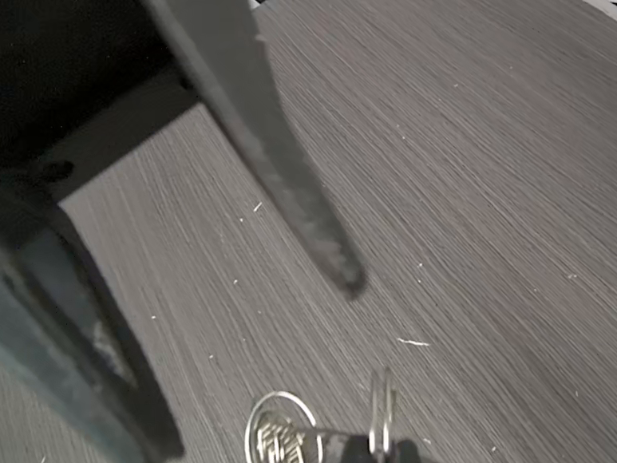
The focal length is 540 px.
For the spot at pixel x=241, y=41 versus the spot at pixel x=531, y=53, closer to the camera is the spot at pixel x=241, y=41.
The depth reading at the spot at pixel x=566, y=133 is 0.424 metres.
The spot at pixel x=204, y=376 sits 0.443 metres from the camera.
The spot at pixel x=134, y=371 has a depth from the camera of 0.113 metres.
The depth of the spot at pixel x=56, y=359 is 0.093 metres.
